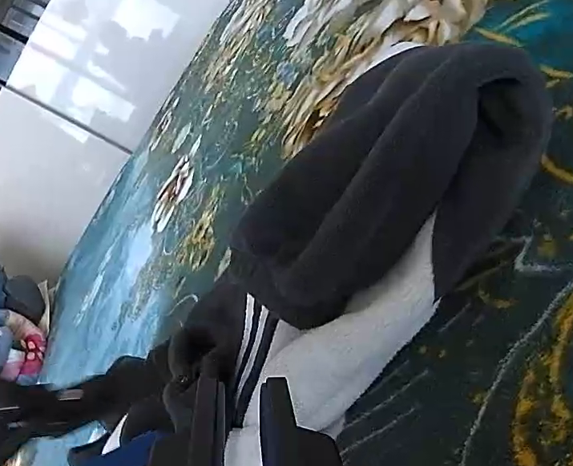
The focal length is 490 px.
the point at <470, 371> depth value (m): 0.155
the point at <137, 78> observed depth (m): 1.664
lens-to-point at <246, 83> distance (m): 0.651
the point at <510, 135>/the point at <373, 368> closer to camera: point at <510, 135>
